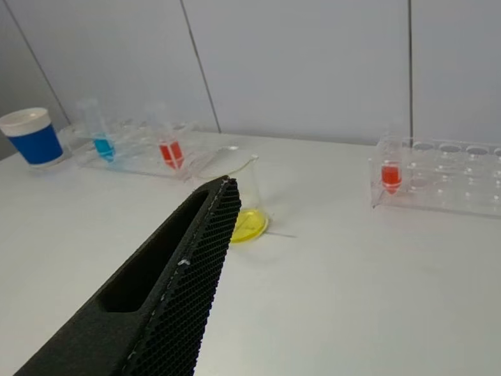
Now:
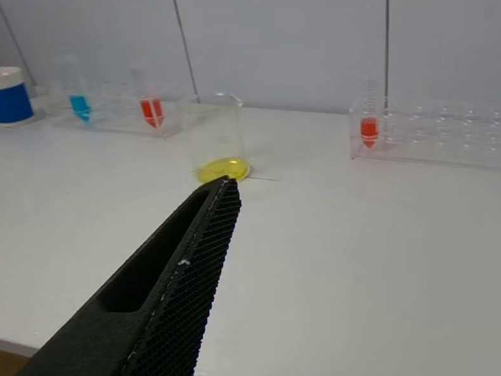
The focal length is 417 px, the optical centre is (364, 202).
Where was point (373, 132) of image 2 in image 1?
[395, 180]
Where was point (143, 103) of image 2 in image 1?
[161, 147]
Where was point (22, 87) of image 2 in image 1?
[49, 129]
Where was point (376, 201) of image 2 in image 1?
[397, 266]
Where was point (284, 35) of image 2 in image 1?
[302, 66]
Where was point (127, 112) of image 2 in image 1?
[148, 153]
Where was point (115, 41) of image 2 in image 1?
[136, 74]
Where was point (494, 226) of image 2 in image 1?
out of view
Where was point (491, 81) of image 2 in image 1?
out of view
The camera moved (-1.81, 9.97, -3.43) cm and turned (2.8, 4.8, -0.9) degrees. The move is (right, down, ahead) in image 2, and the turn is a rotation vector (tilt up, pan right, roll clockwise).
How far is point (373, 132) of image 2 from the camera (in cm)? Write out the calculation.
Same point in image 1: (395, 180)
Lens distortion: small
Corrected for the turn = (395, 180) rotated by (-2.8, -4.8, 0.9) degrees = (360, 201)
Disparity in y = 201 − 132 = 69 px
Pixels from centre = 201 − 202 = -1 px
Depth = (focal length × move down − pixels from centre × move ahead) / disparity = (417 × 9.97 − (-1) × (-3.43)) / 69 = (4157.49 − 3.43) / 69 = 4154.06 / 69 = 60.2 cm
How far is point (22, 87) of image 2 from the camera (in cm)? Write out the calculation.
Same point in image 1: (49, 129)
Lens distortion: small
Corrected for the turn = (49, 129) rotated by (-2.8, -4.8, 0.9) degrees = (-6, 140)
Disparity in y = 140 − 87 = 53 px
Pixels from centre = 140 − 202 = -62 px
Depth = (focal length × move down − pixels from centre × move ahead) / disparity = (417 × 9.97 − (-62) × (-3.43)) / 53 = (4157.49 − 212.66) / 53 = 3944.83 / 53 = 74.4 cm
